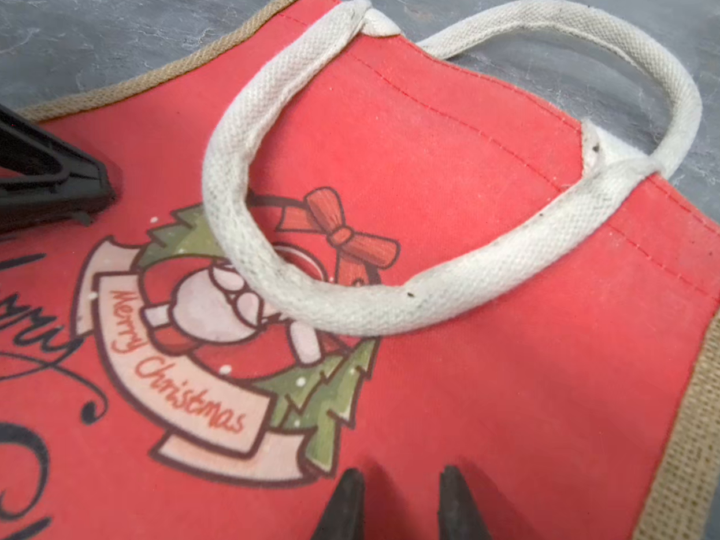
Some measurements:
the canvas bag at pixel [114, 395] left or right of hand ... left
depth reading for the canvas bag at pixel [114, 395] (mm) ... 104
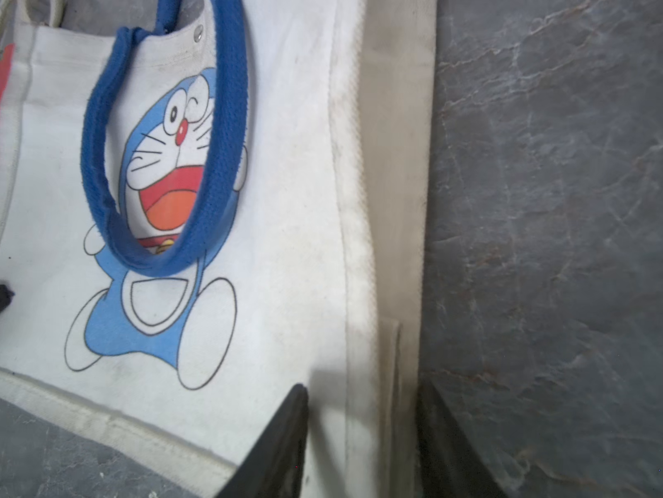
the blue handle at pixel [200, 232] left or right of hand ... left
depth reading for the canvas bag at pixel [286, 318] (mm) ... 110
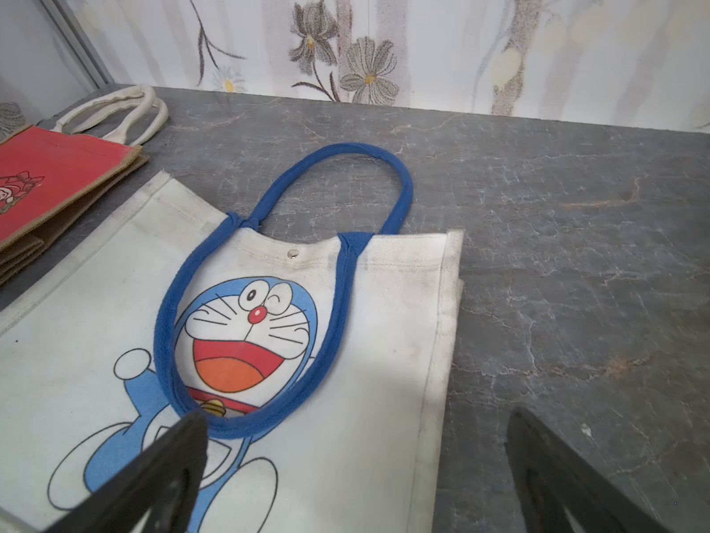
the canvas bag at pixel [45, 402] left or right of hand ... left
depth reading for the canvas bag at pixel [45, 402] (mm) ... 224
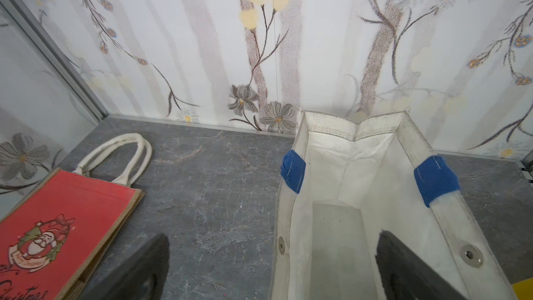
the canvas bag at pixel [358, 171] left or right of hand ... right
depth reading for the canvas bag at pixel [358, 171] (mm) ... 321
